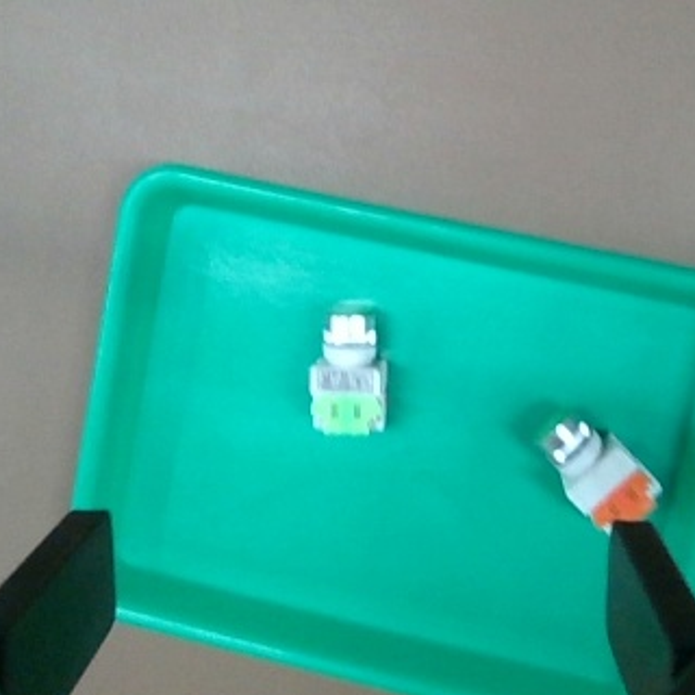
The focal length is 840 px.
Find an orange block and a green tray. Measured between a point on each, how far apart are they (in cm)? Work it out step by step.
Orange block: at (607, 472), depth ≈ 42.3 cm
Green tray: at (450, 567), depth ≈ 46.4 cm
Difference across the image ≈ 10.0 cm
Depth difference = 46.4 - 42.3 = 4.1 cm
Distance = √(difference across the image² + depth difference²) = √(10.0² + 4.1²) = 10.8 cm
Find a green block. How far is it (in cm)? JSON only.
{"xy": [348, 378], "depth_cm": 43.1}
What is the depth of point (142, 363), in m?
0.469
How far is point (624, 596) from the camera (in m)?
0.139
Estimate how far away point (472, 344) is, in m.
0.454
